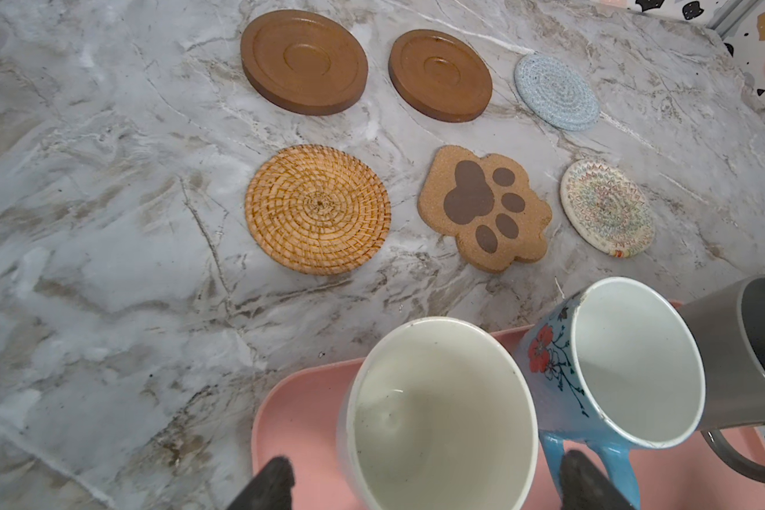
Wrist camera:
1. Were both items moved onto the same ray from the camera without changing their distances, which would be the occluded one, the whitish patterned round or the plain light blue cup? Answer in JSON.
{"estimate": "the whitish patterned round"}
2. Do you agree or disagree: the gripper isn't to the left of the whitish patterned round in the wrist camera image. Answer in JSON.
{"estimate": "disagree"}
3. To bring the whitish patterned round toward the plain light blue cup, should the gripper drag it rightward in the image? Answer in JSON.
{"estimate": "no"}
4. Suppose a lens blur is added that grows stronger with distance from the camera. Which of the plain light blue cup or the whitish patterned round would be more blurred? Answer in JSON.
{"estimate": "the whitish patterned round"}
